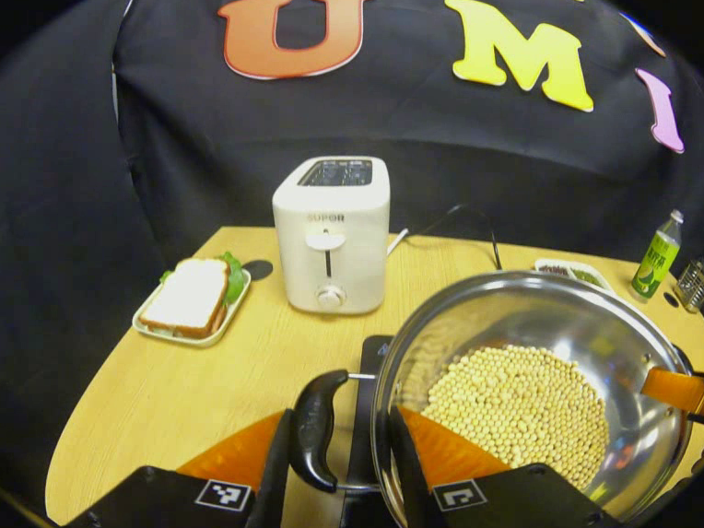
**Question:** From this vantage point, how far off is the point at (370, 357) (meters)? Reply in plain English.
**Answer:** Roughly 0.25 m from the viewpoint.

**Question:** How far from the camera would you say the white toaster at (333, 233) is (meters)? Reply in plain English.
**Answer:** Close to 0.28 m.

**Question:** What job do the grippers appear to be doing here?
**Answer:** They seem to be gripping a pot of pale round beans by its handles, perhaps to lift or move it.

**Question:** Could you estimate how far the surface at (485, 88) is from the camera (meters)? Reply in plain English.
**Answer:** 0.43 m.

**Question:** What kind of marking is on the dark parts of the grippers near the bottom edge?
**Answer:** Each has a square black-and-white marker tag on it.

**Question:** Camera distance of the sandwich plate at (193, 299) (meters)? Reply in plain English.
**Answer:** Approximately 0.30 m.

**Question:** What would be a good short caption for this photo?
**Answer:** Robot grippers handling a pot on a kitchen-style table

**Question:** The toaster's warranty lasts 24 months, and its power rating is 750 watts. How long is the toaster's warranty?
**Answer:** 24 months

